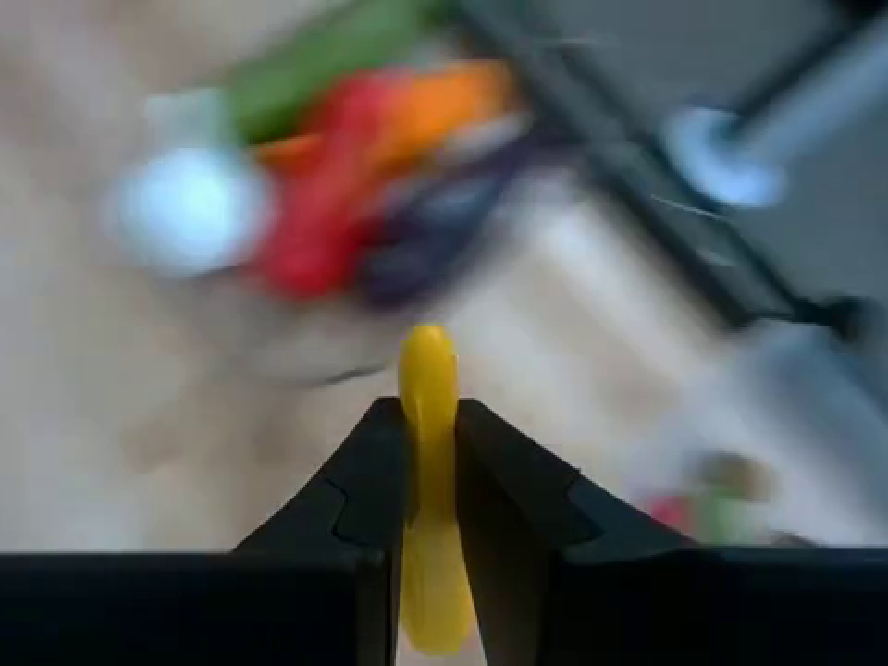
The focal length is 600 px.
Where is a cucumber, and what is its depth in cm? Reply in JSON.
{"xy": [367, 34], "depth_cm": 29.3}
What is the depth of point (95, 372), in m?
0.257
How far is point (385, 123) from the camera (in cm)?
27.2
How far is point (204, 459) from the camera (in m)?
0.257
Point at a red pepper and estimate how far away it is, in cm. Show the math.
Pixel: (313, 243)
Edges: (292, 297), (373, 72)
Size in the image = sqrt((373 - 292)^2 + (297 - 72)^2) = 239 px
Actual size: about 11.1 cm
Depth = focal length * actual size / size in the image = 600 * 11.1 / 239 = 27.9 cm
